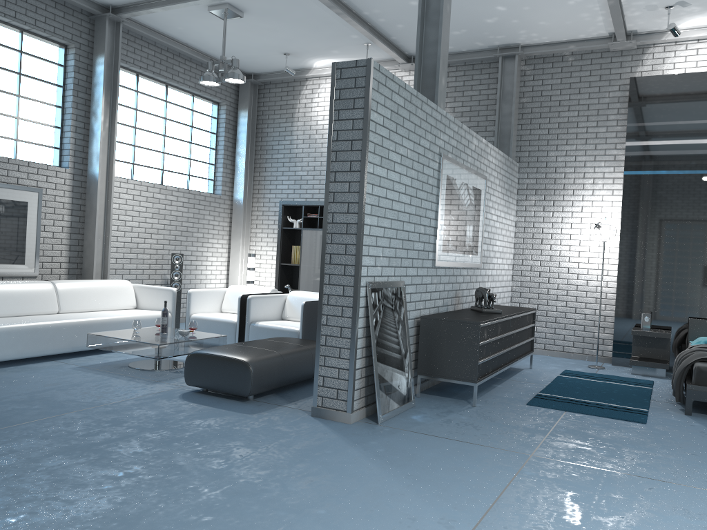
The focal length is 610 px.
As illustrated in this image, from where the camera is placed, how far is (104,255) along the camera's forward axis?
7613mm

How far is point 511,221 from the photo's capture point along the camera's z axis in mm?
7948

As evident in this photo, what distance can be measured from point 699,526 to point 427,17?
451 centimetres

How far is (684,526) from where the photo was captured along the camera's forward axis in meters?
2.81

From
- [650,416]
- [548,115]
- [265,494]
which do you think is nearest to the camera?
[265,494]

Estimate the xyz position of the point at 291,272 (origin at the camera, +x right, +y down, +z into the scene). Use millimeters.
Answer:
(-966, 112, 9466)

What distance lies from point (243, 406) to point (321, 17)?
16.3 ft

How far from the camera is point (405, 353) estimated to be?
4753mm

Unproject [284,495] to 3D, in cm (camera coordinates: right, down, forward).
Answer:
(-32, 109, 289)

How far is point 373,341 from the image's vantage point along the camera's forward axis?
168 inches

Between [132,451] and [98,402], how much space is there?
1156 mm

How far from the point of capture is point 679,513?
2951 millimetres

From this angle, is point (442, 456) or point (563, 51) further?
point (563, 51)

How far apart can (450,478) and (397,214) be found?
211cm

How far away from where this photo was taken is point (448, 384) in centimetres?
572

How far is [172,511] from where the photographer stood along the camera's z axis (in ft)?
8.70

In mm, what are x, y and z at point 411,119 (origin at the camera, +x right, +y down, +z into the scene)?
(462, -1150, 4844)

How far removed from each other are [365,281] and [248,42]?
5.43 m

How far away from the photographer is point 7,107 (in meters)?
6.85

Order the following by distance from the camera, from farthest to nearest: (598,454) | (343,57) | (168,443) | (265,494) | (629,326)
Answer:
(343,57), (629,326), (598,454), (168,443), (265,494)

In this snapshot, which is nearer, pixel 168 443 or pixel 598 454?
pixel 168 443

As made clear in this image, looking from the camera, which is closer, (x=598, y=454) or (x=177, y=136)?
(x=598, y=454)

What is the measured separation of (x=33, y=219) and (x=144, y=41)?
2.94m
